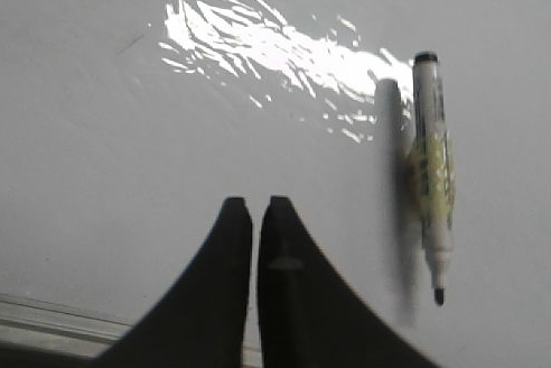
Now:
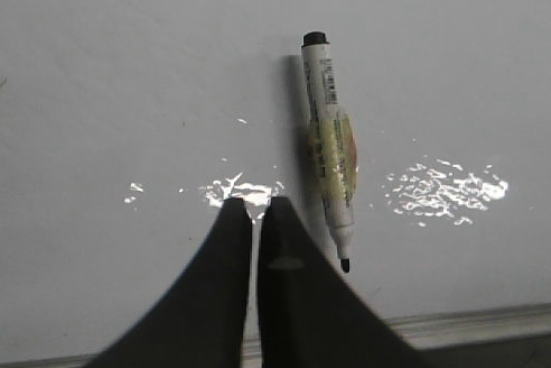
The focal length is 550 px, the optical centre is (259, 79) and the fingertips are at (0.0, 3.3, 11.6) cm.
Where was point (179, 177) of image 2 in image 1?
[281, 169]
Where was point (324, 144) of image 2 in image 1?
[430, 159]
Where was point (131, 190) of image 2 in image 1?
[236, 169]
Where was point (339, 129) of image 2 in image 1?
[446, 148]
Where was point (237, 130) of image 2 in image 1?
[340, 139]
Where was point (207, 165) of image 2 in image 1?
[310, 165]
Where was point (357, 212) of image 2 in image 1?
[457, 242]
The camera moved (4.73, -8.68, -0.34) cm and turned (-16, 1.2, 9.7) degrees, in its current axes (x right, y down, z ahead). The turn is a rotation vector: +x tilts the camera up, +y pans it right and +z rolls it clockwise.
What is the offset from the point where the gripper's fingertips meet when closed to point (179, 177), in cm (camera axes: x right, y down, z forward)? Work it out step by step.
Same point in image 1: (281, 169)
Lens distortion: small
Corrected for the turn = (281, 169) rotated by (16, -1.2, -9.7) degrees = (271, 11)
Shift in y = 11 − 177 = -166 px
Pixels from centre = 11 − 79 = -68 px
Depth = (focal length × move down − pixels from centre × move ahead) / shift = (550 × (-8.68) − (-68) × (-0.34)) / (-166) = (-4774 − 23.12) / (-166) = -4797.12 / (-166) = 28.9 cm
Right of the camera = (x − centre x) × depth / focal length = (179 − 259) × 28.9 / 550 = -4.2 cm
Down from the camera = (y − centre y) × depth / focal length = (177 − 79) × 28.9 / 550 = 5.1 cm
From the fingertips = (right, down, depth) − fingertips = (-4.2, 5.1, 28.9) − (0.0, 3.3, 11.6) = (-4.2, 1.8, 17.3) cm
Would closing now pinch that exact spot? no
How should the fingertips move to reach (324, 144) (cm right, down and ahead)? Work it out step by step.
Same point in image 1: (430, 159)
Lens distortion: small
Corrected for the turn = (430, 159) rotated by (16, -1.2, -9.7) degrees = (416, -24)
Shift in y = -24 − 144 = -168 px
Pixels from centre = -24 − 79 = -103 px
Depth = (focal length × move down − pixels from centre × move ahead) / shift = (550 × (-8.68) − (-103) × (-0.34)) / (-168) = (-4774 − 35.02) / (-168) = -4809.02 / (-168) = 28.6 cm
Right of the camera = (x − centre x) × depth / focal length = (324 − 259) × 28.6 / 550 = 3.4 cm
Down from the camera = (y − centre y) × depth / focal length = (144 − 79) × 28.6 / 550 = 3.4 cm
From the fingertips = (right, down, depth) − fingertips = (3.4, 3.4, 28.6) − (0.0, 3.3, 11.6) = (3.4, 0.1, 17.0) cm
Would closing now pinch that exact spot? no
